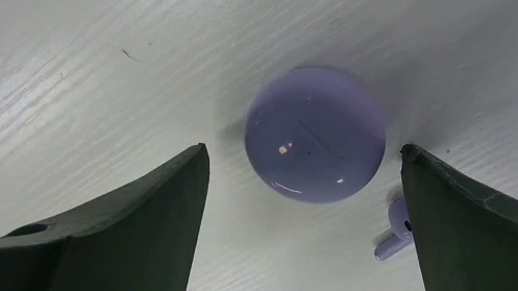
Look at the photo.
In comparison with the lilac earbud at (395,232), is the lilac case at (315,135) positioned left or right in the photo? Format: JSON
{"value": "left"}

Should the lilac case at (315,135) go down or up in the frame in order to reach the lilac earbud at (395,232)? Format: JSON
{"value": "down"}

